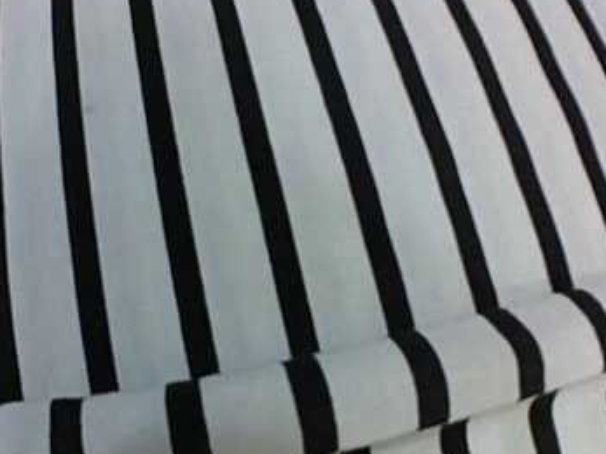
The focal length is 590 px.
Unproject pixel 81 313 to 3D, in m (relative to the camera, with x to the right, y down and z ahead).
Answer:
(-0.043, 0.016, 0.108)

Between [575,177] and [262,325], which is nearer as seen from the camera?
[262,325]

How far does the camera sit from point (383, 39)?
13.8cm

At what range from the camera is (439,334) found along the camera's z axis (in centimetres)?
11.8

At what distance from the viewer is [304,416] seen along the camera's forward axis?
10.7 cm

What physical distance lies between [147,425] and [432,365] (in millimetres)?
56

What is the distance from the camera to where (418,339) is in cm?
11.7

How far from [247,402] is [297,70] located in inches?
2.86

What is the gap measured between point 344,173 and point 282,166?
0.045 ft

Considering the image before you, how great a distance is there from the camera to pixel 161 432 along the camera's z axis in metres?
0.10

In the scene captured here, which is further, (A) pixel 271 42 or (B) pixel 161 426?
(A) pixel 271 42

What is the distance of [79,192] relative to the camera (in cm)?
11.4

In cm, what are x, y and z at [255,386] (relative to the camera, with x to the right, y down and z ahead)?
(-0.9, 3.0, 10.9)

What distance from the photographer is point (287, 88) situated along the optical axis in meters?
0.13

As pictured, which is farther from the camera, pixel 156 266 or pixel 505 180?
pixel 505 180

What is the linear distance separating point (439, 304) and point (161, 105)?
73 millimetres

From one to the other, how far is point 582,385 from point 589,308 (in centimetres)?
1.7

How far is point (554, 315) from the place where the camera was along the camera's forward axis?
12.1cm

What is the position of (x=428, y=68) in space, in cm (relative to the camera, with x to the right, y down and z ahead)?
(3.1, -3.8, 13.9)

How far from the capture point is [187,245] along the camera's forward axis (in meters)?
0.12

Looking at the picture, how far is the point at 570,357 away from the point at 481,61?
0.242 ft
